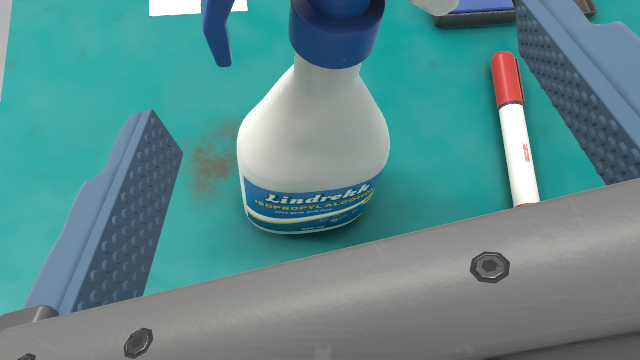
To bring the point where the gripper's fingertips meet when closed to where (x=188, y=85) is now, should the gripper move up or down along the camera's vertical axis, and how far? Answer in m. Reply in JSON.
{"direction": "up", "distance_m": 0.039}

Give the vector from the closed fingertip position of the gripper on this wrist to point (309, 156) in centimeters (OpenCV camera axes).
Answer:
(-0.8, 1.9, 8.1)

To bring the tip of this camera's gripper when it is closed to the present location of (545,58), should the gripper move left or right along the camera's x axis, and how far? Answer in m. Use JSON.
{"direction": "right", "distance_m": 0.051}

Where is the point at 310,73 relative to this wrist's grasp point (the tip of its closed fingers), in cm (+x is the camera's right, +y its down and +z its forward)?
(-0.7, -1.1, 3.9)

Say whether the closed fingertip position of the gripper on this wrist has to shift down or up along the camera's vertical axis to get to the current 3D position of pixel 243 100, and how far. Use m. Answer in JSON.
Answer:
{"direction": "up", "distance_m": 0.028}

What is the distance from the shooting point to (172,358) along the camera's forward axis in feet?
0.22

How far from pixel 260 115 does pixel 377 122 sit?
0.183ft

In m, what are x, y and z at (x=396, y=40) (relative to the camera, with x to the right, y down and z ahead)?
(0.062, -0.112, 0.398)

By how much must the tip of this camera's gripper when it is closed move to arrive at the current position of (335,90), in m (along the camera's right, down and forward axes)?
(0.003, -0.005, 0.046)

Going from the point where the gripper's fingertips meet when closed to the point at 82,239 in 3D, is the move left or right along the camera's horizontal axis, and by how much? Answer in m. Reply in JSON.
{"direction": "left", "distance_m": 0.059}

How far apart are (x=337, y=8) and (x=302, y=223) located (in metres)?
0.16

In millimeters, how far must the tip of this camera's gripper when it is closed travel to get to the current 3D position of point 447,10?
51

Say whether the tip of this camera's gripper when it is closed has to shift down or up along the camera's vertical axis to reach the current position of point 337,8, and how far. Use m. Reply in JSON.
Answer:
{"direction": "up", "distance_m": 0.025}

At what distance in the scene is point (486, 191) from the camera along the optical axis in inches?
13.71

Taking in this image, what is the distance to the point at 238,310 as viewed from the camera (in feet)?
0.23

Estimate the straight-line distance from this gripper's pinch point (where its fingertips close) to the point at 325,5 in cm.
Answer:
2.7

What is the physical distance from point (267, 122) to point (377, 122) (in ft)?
0.17

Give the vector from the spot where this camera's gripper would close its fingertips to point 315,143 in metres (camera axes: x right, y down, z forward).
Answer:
(-0.005, 0.014, 0.073)

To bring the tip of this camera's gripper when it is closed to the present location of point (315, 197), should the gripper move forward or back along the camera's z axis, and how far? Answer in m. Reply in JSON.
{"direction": "forward", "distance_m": 0.112}

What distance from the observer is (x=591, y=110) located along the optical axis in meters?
0.10
